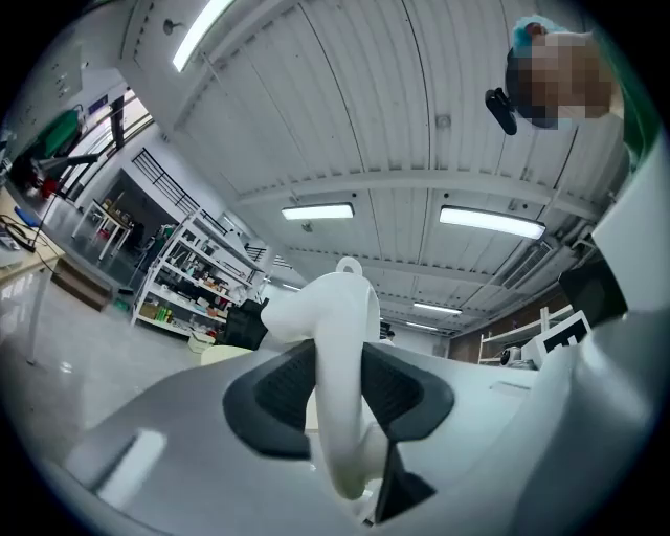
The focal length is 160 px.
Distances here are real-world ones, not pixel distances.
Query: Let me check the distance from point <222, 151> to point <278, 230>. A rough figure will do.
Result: Roughly 210 cm
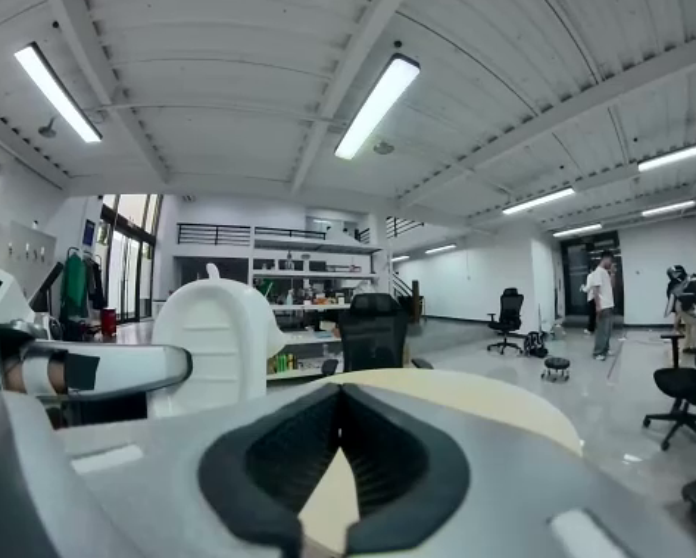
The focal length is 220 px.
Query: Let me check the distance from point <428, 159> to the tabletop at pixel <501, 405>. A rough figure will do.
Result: Roughly 287 cm
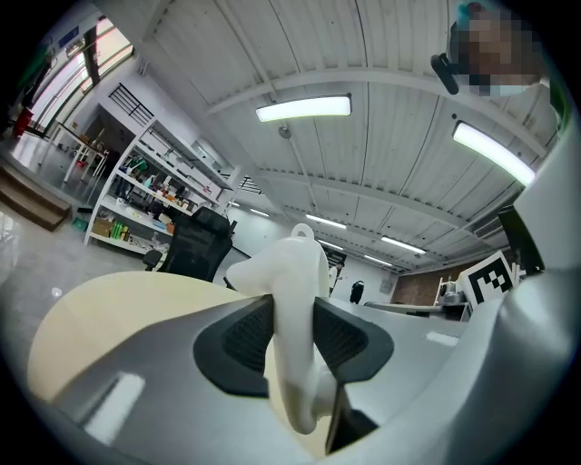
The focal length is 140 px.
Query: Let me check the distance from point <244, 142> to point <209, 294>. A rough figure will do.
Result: Roughly 308 cm
